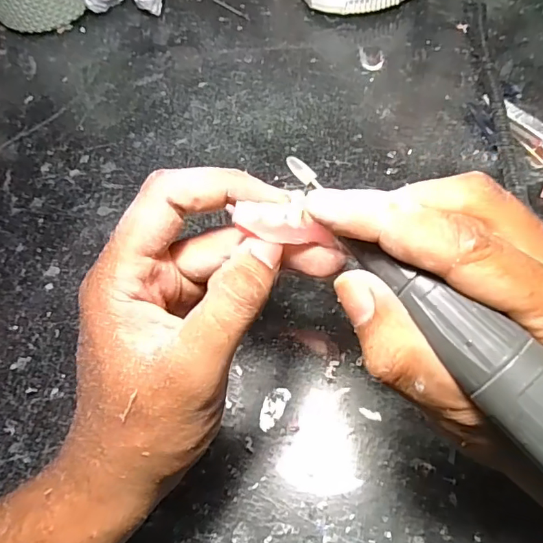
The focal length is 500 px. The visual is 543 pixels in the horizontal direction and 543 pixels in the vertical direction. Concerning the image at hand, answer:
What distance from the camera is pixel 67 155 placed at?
1.285 ft

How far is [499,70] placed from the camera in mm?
377

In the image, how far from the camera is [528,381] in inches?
5.38

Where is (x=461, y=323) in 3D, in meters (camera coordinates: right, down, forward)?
(0.058, 0.015, 0.147)

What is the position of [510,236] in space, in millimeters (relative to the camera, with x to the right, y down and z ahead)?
(79, -12, 158)

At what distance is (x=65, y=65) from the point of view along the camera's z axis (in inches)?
17.52

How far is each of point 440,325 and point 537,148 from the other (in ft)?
0.842

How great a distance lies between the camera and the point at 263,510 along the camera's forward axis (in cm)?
25.8

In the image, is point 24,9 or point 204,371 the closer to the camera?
point 204,371

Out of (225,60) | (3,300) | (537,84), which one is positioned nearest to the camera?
(3,300)

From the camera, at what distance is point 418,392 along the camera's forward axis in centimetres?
15.3

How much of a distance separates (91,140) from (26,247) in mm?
97

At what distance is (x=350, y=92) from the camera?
1.285ft

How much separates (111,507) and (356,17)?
1.356 feet

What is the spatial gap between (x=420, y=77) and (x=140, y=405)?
0.335 metres

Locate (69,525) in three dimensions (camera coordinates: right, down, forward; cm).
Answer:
(-7.4, 9.6, 19.9)

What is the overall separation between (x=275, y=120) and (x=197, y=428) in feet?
0.869

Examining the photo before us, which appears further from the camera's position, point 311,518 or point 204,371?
point 311,518

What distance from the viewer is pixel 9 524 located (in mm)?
204

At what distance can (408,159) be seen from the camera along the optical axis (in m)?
0.355

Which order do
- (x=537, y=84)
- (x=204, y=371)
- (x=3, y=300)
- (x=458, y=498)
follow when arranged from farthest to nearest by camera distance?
1. (x=537, y=84)
2. (x=3, y=300)
3. (x=458, y=498)
4. (x=204, y=371)

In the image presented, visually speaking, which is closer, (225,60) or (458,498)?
(458,498)

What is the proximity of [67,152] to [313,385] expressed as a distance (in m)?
0.257
